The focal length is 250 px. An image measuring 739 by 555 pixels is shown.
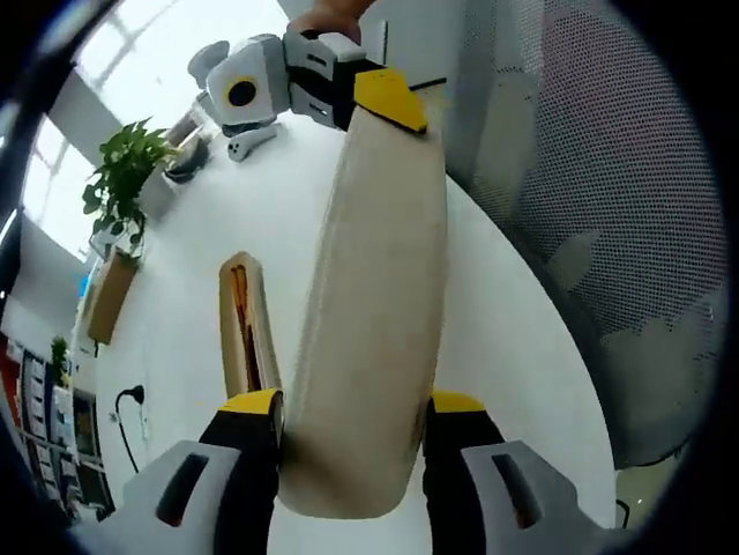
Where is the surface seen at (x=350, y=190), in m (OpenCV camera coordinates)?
(-0.005, -0.038, 0.099)

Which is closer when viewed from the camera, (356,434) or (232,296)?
(356,434)

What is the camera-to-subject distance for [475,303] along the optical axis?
183 mm

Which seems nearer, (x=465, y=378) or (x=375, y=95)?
(x=375, y=95)

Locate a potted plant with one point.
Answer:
[122,185]

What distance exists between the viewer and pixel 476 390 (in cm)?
15.4

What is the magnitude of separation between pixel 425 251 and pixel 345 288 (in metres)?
0.035

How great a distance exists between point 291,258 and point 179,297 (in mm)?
249

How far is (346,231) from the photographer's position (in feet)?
0.308

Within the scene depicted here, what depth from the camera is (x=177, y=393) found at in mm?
250

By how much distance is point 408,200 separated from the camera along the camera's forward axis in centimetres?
10.2

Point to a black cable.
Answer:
(124, 435)

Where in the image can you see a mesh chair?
(577, 174)

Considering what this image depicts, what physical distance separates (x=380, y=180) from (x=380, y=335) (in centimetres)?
6.6

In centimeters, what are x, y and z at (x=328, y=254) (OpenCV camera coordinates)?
(-1.3, -0.9, 9.1)

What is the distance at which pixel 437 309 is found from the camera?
0.092m

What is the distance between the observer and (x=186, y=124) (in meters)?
1.130

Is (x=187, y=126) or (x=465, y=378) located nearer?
(x=465, y=378)

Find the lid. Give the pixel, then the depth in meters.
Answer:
(375, 313), 0.087 meters

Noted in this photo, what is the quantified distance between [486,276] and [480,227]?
5.2 cm

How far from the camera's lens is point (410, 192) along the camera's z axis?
10.3 cm
